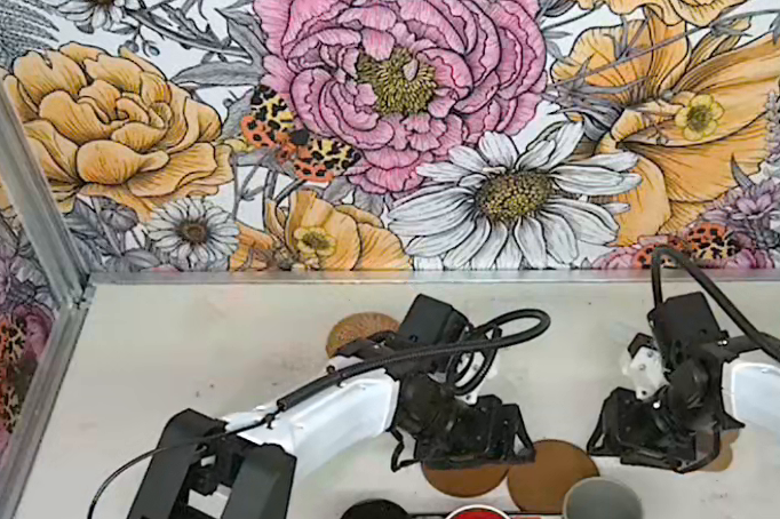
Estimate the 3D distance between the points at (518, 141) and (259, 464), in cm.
68.7
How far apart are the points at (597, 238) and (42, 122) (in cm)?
74.9
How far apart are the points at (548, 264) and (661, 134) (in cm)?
25.9
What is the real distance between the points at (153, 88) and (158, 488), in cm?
65.8
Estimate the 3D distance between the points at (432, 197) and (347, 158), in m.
0.128
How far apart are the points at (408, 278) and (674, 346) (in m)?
0.531
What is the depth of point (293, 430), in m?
0.614
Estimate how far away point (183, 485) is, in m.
0.576
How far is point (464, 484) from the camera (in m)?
1.026
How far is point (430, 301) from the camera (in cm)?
84.3
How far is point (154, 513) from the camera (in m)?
0.575
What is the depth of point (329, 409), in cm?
66.8
